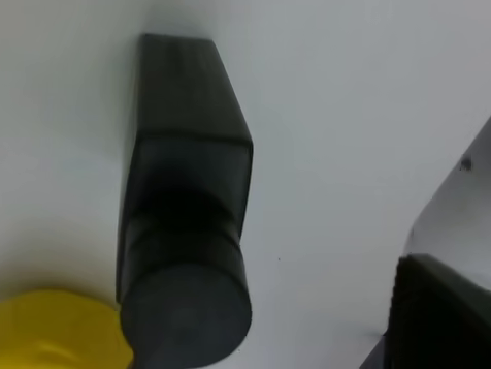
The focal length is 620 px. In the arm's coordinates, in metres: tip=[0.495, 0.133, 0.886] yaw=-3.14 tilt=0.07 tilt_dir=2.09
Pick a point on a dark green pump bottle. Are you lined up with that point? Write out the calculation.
Dark green pump bottle: pixel (190, 101)
Where the gripper would land: (175, 160)
Error right in the image ≈ 0.005 m
Error up in the image ≈ 0.006 m
Image right, in the arm's axes = (cos(yaw), sin(yaw)) = (cos(-3.14), sin(-3.14)) = (-1.000, -0.002)
Image up, in the arm's axes = (-sin(yaw), cos(yaw)) = (0.002, -1.000)
Move = error right * image right + error up * image up = 0.005 * (-1.000, -0.002) + 0.006 * (0.002, -1.000) = (-0.005, -0.006) m
Target = tip + move = (0.495, 0.133) + (-0.005, -0.006) = (0.490, 0.127) m
Distance to move = sqrt((-0.005)^2 + (-0.006)^2) = 0.008 m
Lined up (within 0.02 m)? 0.008 < 0.02, so yes
